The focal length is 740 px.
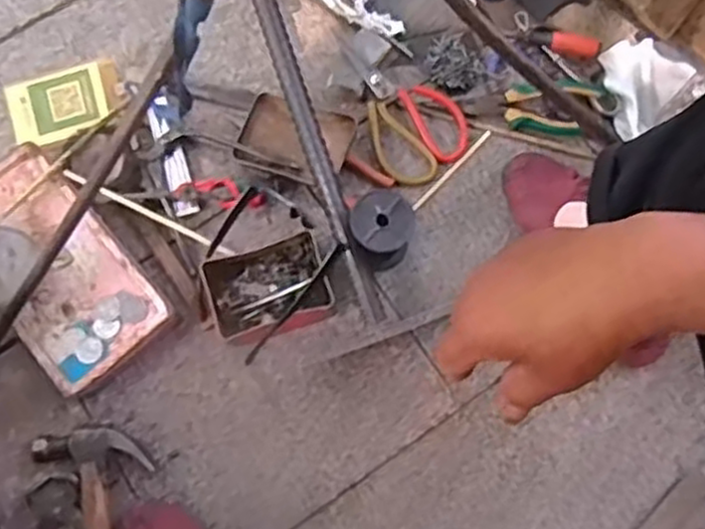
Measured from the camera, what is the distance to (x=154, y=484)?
2.332ft

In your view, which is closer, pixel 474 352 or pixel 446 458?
pixel 474 352

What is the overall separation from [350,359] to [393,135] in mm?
234

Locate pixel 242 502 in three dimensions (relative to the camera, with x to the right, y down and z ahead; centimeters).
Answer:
(-10.2, 22.2, 70.7)

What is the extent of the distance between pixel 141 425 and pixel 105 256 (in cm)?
16.4

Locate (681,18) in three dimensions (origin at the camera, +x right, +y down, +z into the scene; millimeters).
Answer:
(324, -242, 700)

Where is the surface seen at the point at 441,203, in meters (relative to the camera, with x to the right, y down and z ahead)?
(0.093, -0.064, 0.757)

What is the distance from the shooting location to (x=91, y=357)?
2.250 ft

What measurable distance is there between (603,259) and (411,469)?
0.45m

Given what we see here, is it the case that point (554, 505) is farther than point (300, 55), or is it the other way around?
point (300, 55)

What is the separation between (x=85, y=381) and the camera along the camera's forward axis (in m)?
0.68

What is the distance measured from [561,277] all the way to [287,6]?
23.13 inches

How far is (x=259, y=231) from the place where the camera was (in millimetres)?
754

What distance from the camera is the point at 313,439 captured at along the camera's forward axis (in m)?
0.71

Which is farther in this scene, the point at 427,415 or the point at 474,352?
the point at 427,415

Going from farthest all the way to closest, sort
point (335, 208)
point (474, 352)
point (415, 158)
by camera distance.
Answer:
point (415, 158)
point (335, 208)
point (474, 352)

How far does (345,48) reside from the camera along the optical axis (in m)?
0.76

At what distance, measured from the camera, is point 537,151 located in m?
0.77

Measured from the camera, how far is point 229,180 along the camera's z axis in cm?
72.8

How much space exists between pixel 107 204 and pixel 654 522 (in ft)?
1.99

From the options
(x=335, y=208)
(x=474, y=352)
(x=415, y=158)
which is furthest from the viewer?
(x=415, y=158)

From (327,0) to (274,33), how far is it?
116mm

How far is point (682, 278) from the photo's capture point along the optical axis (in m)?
0.29
